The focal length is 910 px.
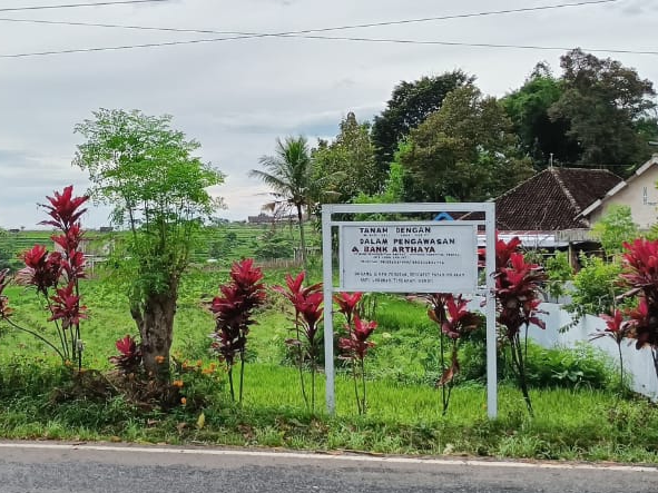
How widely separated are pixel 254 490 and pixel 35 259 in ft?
12.0

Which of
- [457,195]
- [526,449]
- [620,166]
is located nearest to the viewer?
[526,449]

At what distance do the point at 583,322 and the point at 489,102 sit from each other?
1149 inches

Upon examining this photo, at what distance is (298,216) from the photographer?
35.4m

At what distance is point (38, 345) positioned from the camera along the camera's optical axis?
15755 mm

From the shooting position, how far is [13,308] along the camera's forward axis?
8.66m

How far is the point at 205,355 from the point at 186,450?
6.72 m

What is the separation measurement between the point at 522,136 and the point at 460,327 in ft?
155

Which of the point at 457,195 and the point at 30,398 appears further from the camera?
the point at 457,195

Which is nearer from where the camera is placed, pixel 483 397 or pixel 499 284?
pixel 499 284

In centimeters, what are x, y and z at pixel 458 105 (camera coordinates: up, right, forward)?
(618, 556, 4033)

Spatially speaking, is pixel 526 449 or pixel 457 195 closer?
pixel 526 449

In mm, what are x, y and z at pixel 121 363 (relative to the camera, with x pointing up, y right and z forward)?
(-1011, -1786, 7741)

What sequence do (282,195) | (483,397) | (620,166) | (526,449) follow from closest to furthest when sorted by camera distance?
(526,449) < (483,397) < (282,195) < (620,166)

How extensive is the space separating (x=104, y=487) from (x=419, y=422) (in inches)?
104

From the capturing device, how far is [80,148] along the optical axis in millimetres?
7811

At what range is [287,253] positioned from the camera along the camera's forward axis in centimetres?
4087

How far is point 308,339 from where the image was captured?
313 inches

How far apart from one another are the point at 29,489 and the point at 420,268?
3513 millimetres

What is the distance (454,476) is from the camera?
602 centimetres

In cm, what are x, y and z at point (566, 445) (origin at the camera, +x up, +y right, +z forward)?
(-141, 167, 680)

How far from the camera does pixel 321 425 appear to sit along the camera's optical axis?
23.6ft

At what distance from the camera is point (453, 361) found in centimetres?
796
